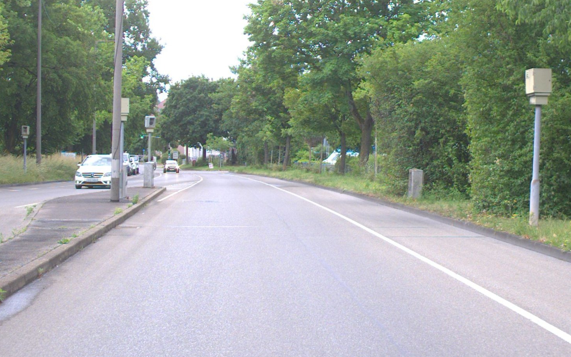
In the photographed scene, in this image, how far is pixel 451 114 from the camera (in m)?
39.3

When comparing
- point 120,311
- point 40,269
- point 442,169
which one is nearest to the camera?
point 120,311

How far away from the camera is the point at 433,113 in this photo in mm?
39788

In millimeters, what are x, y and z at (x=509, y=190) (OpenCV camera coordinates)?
(4676, 258, 27931)

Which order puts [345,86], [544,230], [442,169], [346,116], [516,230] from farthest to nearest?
[346,116], [345,86], [442,169], [516,230], [544,230]

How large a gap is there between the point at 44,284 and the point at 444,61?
24.8 meters

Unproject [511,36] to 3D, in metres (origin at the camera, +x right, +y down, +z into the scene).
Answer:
(4.77, -2.98, 28.22)

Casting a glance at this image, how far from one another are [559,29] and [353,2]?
1609 inches

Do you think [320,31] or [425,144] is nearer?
[425,144]

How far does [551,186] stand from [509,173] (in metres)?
3.56

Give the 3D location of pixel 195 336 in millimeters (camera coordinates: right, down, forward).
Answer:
(-739, 1300, 11059)

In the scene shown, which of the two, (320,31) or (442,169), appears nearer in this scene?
(442,169)

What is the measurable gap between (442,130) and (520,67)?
1211 cm

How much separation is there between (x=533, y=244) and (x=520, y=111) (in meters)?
7.08

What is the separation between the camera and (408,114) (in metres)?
40.6

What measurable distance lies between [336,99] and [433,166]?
885 inches

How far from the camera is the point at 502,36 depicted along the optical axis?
28.7m

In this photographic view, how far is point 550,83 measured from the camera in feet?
79.6

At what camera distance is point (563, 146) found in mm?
27477

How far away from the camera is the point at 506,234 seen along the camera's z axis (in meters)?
24.0

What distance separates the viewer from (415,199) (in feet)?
125

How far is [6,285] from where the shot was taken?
13.7 m

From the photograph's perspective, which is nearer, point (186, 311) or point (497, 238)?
point (186, 311)
